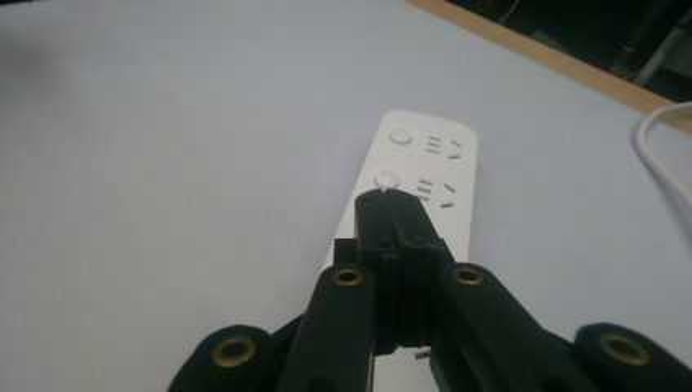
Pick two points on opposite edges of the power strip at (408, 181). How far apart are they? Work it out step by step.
Physical size ~ 6.9 cm
Endpoints: (360, 172), (472, 193)
Size in the image = sqrt((472 - 360)**2 + (193 - 172)**2) = 114 px
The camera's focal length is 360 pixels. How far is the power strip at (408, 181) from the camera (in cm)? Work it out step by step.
Distance = focal length * physical size / size in the image = 360 * 6.9 / 114 = 21.8 cm
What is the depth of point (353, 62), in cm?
35.9
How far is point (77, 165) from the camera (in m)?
0.240
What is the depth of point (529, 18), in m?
1.919
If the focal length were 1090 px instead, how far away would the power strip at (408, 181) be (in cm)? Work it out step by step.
Distance = focal length * physical size / size in the image = 1090 * 6.9 / 114 = 66.0 cm
